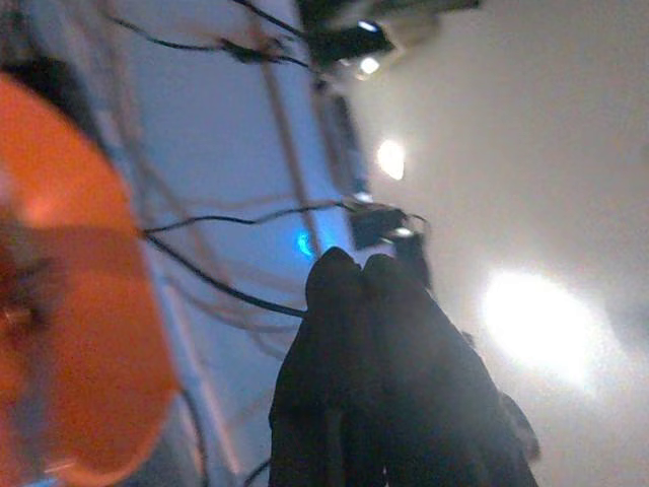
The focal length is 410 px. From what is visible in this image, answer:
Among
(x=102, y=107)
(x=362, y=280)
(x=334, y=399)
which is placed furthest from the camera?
(x=102, y=107)

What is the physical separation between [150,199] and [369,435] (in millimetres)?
396

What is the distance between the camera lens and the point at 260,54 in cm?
39.9

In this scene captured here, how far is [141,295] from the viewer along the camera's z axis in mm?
274

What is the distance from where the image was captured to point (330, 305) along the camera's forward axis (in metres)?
0.076

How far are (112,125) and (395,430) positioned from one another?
394 millimetres

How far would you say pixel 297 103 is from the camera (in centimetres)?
41.8

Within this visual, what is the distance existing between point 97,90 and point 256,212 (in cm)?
17.6

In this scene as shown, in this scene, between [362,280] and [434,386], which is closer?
[434,386]

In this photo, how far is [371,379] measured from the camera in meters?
0.063

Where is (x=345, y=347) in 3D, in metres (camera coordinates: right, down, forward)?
(0.003, 0.016, 0.066)

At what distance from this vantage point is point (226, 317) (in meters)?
0.462

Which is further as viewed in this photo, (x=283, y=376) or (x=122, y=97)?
(x=122, y=97)

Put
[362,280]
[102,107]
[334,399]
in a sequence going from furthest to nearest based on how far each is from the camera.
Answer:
[102,107], [362,280], [334,399]

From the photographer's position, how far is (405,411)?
6.1cm

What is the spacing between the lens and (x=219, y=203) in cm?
41.7

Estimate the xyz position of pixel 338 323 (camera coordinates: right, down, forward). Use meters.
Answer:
(0.002, 0.013, 0.070)

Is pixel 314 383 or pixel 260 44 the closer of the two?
pixel 314 383

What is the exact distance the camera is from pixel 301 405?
61mm

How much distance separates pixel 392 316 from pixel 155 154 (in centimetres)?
38.0

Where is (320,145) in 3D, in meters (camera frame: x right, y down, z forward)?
(-0.008, -0.105, 0.436)

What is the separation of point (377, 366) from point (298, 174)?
1.256ft
